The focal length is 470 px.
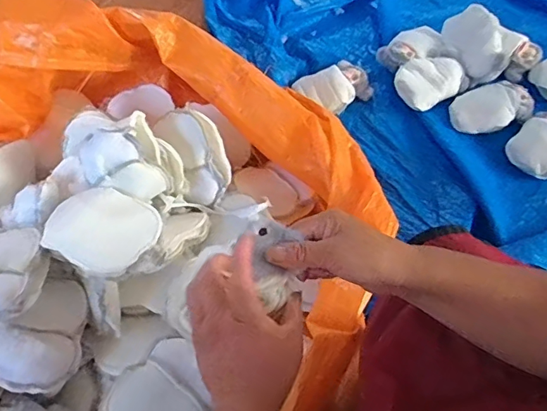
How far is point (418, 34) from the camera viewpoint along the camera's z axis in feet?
3.736

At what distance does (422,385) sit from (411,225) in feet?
1.725

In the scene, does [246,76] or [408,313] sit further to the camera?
[246,76]

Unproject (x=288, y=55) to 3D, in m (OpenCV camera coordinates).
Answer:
(0.038, -0.380, 1.188)

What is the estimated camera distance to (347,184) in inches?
31.81

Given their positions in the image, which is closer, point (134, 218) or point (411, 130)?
point (134, 218)

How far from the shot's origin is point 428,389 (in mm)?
429

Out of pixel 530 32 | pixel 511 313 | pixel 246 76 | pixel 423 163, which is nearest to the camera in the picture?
pixel 511 313

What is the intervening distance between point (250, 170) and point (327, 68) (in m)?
0.347

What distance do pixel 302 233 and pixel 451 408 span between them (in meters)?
0.205

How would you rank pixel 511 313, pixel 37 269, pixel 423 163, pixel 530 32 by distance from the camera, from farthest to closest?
pixel 530 32 > pixel 423 163 > pixel 37 269 > pixel 511 313

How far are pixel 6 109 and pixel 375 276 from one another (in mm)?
761

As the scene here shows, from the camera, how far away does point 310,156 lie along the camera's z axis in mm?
846

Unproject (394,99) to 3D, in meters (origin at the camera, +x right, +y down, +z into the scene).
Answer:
(0.285, -0.248, 1.102)

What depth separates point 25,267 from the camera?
25.36 inches

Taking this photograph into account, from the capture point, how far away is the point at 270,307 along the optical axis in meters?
0.418

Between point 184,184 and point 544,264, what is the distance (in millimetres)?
643

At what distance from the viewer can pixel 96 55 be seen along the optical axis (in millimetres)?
843

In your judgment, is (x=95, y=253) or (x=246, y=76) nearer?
(x=95, y=253)

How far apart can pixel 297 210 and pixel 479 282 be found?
1.684ft

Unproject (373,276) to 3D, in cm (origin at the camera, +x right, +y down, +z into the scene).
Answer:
(8.5, 6.1, 40.0)

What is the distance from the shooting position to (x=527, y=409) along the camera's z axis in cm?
41.7

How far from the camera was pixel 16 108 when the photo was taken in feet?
2.875
